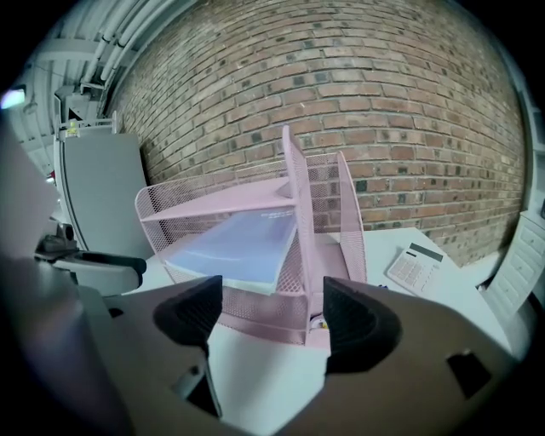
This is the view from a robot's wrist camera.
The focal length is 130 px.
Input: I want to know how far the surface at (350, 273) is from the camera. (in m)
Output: 0.250
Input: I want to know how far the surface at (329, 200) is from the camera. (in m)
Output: 0.451
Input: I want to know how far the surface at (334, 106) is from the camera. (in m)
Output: 0.328
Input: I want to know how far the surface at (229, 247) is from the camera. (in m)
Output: 0.153
